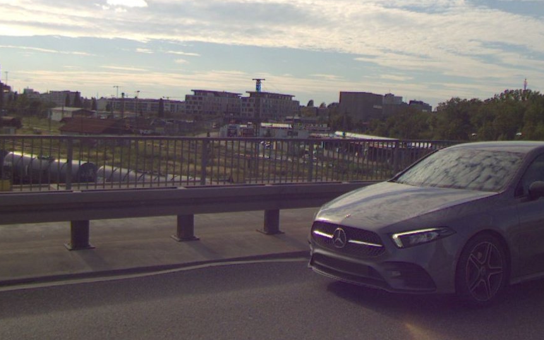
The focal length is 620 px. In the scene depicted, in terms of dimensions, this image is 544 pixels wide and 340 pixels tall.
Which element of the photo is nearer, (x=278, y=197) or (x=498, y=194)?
(x=498, y=194)

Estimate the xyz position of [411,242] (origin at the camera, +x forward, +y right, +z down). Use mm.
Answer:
(5357, 1162, 587)

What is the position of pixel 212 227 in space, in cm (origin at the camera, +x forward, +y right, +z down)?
(805, -78, 71)

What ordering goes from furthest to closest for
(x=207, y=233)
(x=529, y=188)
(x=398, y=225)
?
(x=207, y=233)
(x=529, y=188)
(x=398, y=225)

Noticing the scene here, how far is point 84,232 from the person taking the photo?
731 centimetres

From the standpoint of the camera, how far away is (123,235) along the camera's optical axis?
746cm

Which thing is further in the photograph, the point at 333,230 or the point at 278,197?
the point at 278,197

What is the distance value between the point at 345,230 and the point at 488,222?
4.19 ft

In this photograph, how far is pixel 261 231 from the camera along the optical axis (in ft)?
26.7

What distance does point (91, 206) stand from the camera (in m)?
6.80

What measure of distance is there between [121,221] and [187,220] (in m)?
0.95

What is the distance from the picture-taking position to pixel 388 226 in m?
5.51

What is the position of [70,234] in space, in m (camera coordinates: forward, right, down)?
(7.04, -2.30, 0.70)

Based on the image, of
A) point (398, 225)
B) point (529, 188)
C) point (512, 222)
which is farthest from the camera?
point (529, 188)

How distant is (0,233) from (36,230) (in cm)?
40

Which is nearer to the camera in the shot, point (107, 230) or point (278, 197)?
point (107, 230)

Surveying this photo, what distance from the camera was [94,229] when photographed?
7.56 metres

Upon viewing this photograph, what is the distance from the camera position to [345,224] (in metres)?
5.83

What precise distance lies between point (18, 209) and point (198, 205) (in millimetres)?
2080

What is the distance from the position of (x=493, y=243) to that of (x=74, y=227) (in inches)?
175

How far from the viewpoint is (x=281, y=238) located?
7961 mm

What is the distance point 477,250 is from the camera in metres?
5.56

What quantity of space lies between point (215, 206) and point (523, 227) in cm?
347
